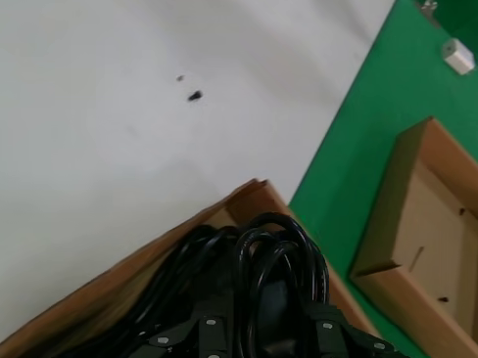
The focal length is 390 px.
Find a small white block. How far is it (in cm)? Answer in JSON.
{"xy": [456, 55], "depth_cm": 69.3}
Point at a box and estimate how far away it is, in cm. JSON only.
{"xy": [453, 264], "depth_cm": 44.2}
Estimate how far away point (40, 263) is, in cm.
22.5
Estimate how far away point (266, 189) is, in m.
0.269
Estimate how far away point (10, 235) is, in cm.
22.2
